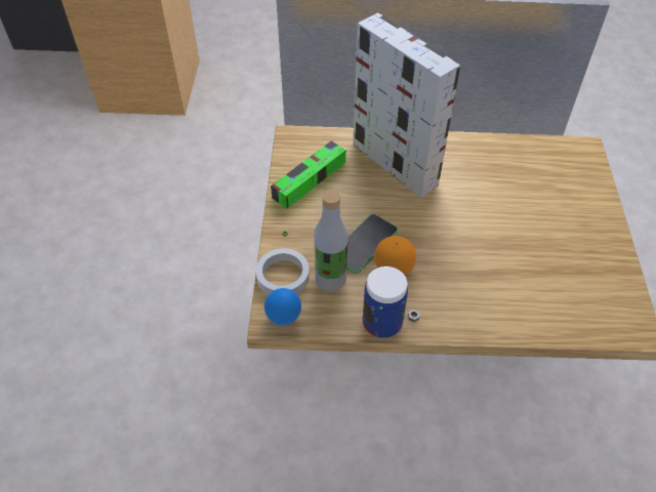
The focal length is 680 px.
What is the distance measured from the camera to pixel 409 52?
123.3 cm

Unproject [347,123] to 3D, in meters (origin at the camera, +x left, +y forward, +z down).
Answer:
(-0.055, 1.874, -0.338)

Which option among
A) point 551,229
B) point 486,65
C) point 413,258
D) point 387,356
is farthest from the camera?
point 387,356

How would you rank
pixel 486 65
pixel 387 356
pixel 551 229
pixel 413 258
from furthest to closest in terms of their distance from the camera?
pixel 387 356, pixel 486 65, pixel 551 229, pixel 413 258

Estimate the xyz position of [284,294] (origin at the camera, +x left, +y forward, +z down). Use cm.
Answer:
(7.6, 119.8, 8.6)

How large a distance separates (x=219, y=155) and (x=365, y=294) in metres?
1.811

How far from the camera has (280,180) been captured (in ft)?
4.622

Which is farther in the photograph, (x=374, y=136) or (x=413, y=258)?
(x=374, y=136)

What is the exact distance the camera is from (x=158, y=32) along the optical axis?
104.67 inches

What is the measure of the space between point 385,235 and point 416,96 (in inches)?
10.95

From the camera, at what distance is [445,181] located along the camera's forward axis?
4.800 feet

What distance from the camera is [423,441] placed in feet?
6.743

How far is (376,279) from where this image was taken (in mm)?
1147

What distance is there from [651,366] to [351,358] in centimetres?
99.9

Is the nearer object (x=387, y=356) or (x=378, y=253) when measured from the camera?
(x=378, y=253)

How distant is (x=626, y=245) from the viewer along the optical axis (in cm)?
135.3

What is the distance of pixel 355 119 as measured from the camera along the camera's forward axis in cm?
147.2

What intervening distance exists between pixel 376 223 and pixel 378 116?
8.80 inches

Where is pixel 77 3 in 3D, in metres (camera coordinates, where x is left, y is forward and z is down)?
(0.933, 2.580, -0.903)

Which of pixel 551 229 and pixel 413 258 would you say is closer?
pixel 413 258

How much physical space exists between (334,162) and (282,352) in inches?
38.04

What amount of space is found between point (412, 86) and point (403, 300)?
409 mm

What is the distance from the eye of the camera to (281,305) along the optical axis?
3.901 feet
